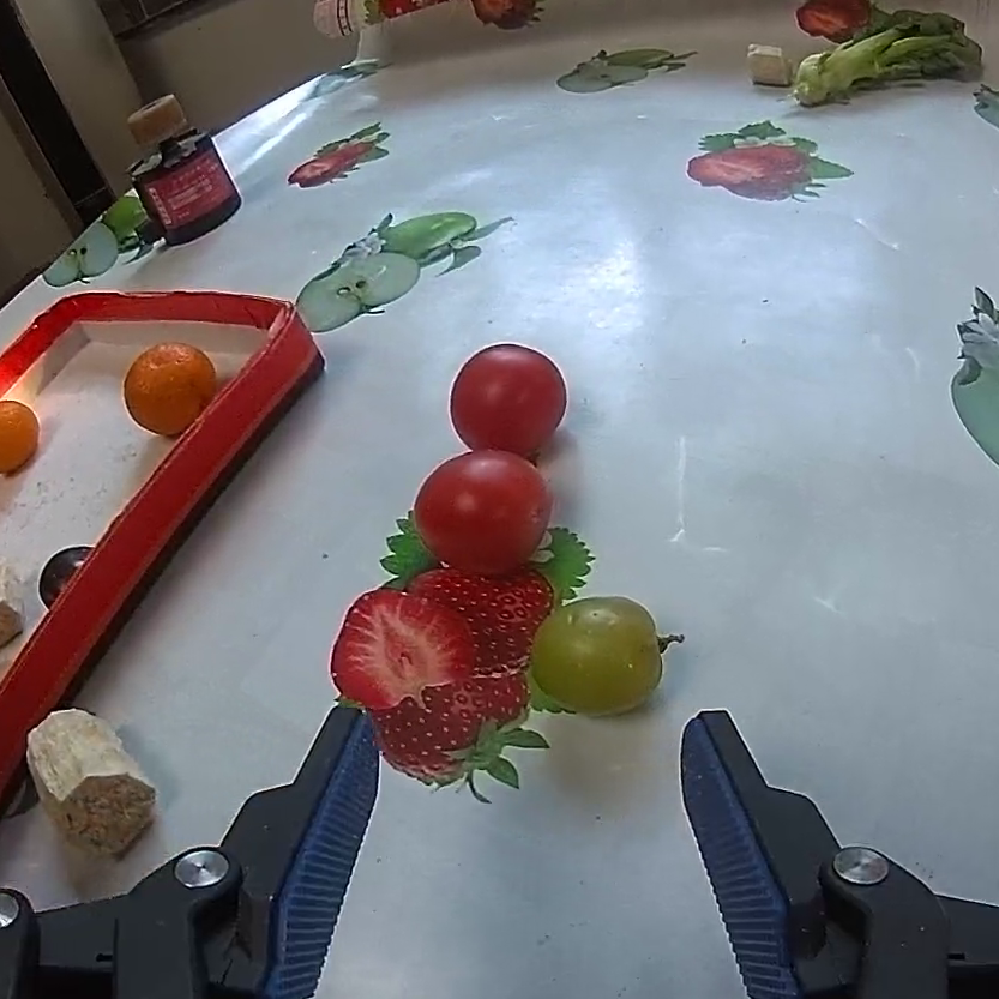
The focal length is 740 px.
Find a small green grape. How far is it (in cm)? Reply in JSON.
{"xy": [600, 655], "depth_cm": 14.7}
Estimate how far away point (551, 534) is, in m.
0.194
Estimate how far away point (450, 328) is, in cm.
26.3
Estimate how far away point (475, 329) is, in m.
0.259
